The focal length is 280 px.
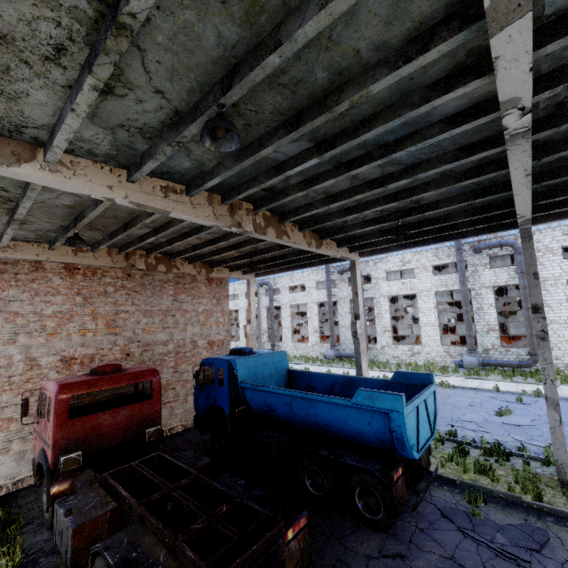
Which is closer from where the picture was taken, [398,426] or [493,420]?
[398,426]

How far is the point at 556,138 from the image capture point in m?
5.54

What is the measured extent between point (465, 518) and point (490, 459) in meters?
3.79

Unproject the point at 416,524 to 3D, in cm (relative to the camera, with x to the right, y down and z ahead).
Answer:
(323, 587, 691)

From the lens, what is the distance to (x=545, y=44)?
3311 millimetres

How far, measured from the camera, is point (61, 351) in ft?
35.0

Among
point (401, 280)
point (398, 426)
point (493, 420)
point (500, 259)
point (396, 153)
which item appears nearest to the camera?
point (396, 153)

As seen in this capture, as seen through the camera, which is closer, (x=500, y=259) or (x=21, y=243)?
(x=21, y=243)

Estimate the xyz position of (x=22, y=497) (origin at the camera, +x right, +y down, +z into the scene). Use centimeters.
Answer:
(-820, 670, 891)

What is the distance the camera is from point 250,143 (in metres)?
5.14

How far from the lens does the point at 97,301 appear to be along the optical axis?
11.7 m

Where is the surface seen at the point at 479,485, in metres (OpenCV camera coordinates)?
(5.59, 5.74, 8.11)

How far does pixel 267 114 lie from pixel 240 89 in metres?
1.02

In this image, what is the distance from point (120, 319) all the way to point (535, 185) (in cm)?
1473

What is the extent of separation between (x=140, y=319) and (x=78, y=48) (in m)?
11.5

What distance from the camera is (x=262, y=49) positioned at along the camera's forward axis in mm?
3150

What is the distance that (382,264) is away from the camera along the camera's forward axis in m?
30.5

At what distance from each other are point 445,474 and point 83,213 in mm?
13058

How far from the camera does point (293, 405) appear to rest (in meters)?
8.63

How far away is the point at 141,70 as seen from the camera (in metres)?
3.41

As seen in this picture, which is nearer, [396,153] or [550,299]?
[396,153]

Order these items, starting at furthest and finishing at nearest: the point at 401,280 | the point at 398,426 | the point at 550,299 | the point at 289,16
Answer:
1. the point at 401,280
2. the point at 550,299
3. the point at 398,426
4. the point at 289,16

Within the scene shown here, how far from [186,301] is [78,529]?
33.3 feet
